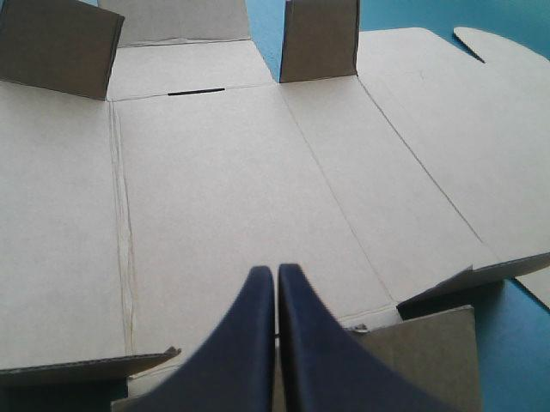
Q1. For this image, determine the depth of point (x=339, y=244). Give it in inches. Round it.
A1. Seen from the camera, point (x=339, y=244) lies at a depth of 13 inches.

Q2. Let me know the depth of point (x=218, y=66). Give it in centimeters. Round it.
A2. The range from the camera to point (x=218, y=66) is 48 centimeters.

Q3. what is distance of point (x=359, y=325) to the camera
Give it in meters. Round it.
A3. The estimated depth of point (x=359, y=325) from the camera is 0.28 meters.

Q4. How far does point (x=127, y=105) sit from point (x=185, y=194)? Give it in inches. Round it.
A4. Going straight from point (x=185, y=194) to point (x=127, y=105) covers 5 inches.

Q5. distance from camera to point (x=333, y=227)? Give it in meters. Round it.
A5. The distance from the camera to point (x=333, y=227) is 0.34 meters.

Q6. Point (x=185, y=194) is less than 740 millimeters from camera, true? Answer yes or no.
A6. yes

